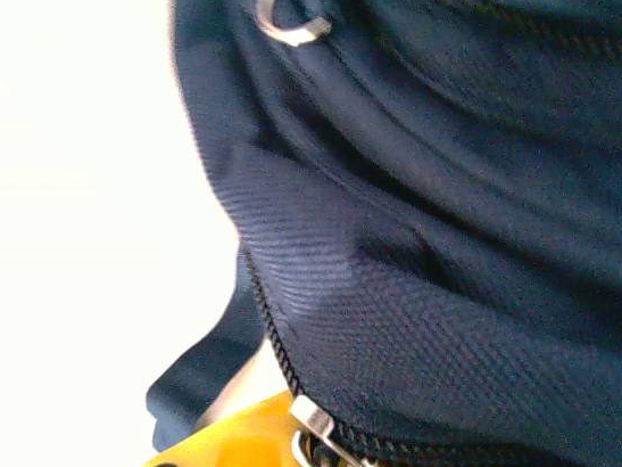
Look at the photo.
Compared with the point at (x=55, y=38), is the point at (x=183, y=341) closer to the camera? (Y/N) Y
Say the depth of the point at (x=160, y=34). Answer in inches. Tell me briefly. Somewhere near 10.5in.
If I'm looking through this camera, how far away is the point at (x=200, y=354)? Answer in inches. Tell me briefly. The camera is 7.8in from the point at (x=200, y=354).
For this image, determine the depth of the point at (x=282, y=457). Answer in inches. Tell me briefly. The camera is 2.7in from the point at (x=282, y=457).
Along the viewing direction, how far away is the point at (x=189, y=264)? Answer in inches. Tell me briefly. The camera is 8.6in from the point at (x=189, y=264).
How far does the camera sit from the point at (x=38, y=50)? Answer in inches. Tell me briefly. Its depth is about 11.5in.
